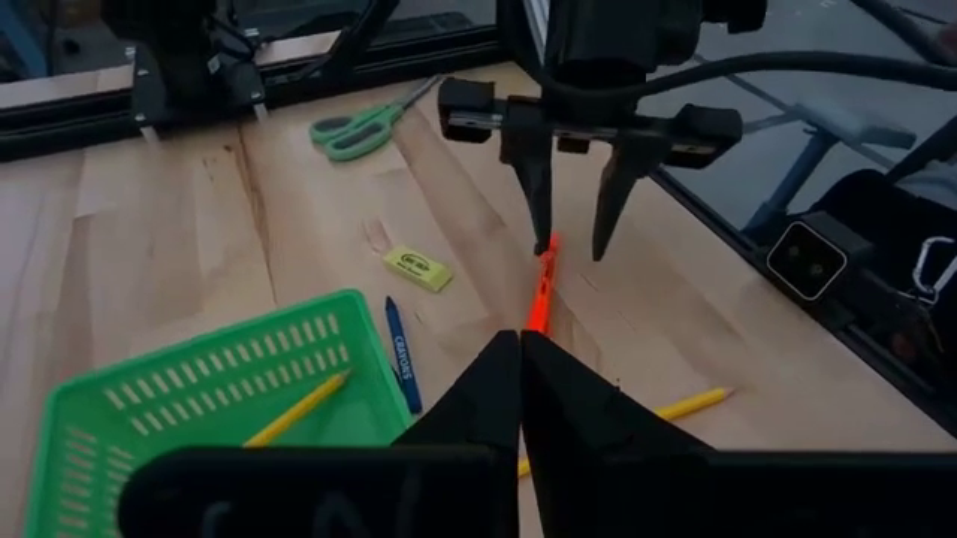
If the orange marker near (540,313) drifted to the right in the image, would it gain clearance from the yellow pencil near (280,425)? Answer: yes
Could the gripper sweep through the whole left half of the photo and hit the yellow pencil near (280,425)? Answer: yes
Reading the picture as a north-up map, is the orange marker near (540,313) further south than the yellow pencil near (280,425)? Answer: no
